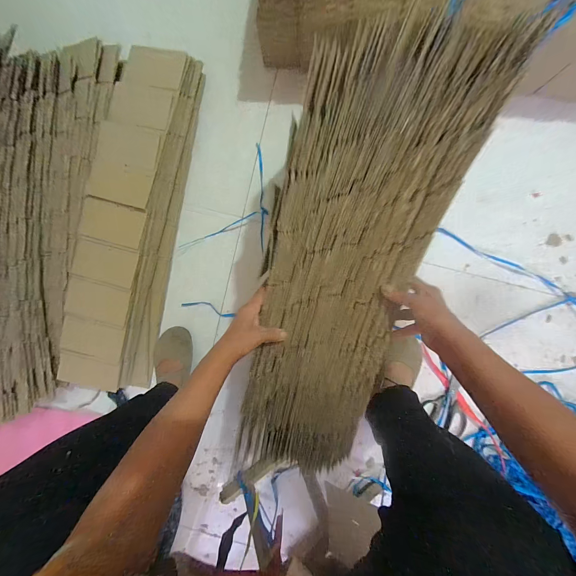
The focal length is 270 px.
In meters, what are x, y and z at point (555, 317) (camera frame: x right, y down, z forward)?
(0.594, 0.067, 0.622)

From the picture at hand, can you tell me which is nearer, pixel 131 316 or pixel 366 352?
pixel 366 352

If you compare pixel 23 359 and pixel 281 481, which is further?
pixel 281 481

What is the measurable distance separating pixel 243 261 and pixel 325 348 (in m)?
0.299

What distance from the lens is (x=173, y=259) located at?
625 millimetres

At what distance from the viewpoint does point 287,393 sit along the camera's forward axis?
1.559ft

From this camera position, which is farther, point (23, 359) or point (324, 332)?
point (23, 359)

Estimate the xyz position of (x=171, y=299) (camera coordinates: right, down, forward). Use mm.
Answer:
(-286, 29, 645)

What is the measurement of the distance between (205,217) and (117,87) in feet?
1.003

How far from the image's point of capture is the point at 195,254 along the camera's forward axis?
0.649m

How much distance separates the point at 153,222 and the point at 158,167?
0.355 ft

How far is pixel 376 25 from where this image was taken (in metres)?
0.375

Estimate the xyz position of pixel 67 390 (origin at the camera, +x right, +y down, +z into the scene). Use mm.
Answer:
(-531, 248, 615)

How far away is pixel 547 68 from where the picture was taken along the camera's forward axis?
0.567 metres

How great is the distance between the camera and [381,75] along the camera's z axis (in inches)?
15.27

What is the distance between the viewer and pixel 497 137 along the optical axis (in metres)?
0.647

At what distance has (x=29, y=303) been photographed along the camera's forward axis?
53.5 centimetres

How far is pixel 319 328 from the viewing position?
43.9cm

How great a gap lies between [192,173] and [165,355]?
17.15 inches

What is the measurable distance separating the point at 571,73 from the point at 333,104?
1.734 ft

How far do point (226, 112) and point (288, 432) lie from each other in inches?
27.36

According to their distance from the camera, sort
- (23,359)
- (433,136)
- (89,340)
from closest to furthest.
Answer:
1. (433,136)
2. (23,359)
3. (89,340)

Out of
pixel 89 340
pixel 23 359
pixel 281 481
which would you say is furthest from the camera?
pixel 281 481
